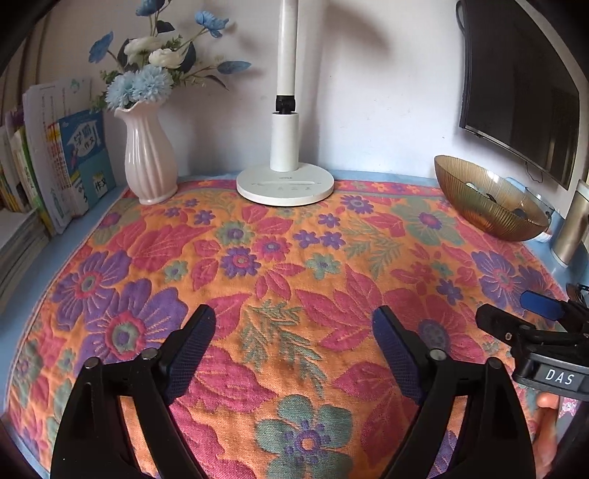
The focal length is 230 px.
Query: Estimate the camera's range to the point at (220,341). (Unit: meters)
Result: Roughly 0.147 meters.
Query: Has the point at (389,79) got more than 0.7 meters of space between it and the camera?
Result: No.
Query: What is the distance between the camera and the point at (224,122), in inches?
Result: Roughly 15.1 inches.
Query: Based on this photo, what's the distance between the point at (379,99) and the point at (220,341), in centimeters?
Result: Roughly 49.2 centimeters.
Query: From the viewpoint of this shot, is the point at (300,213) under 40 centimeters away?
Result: Yes.
